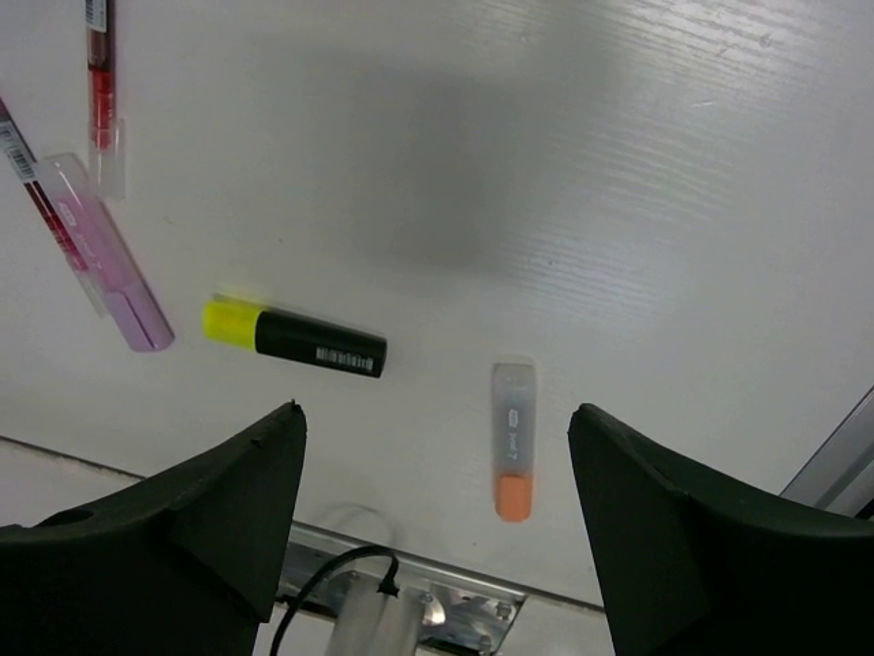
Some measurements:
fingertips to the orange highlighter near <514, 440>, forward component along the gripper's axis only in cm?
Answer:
8.0 centimetres.
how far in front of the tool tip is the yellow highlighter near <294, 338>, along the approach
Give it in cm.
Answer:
11.7 centimetres.
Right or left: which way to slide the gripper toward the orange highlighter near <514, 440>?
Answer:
Right.
